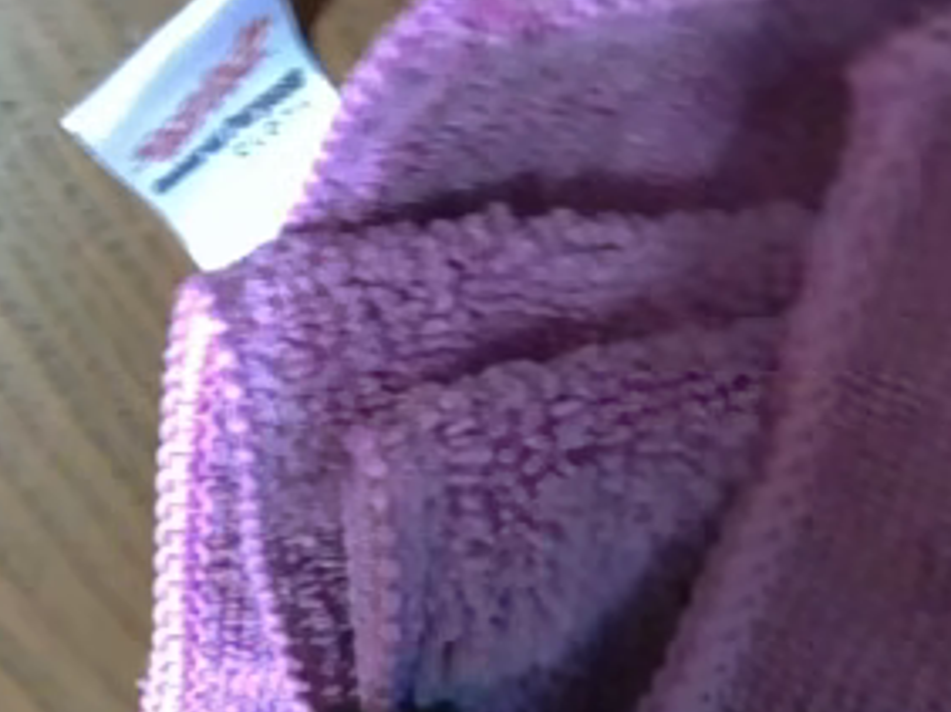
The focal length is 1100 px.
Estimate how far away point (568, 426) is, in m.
0.091
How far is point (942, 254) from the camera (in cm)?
8.7
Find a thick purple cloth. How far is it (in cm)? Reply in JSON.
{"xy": [811, 399], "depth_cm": 9.5}
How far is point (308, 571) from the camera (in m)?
0.096
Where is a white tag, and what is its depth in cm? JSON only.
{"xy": [204, 119], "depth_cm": 10.4}
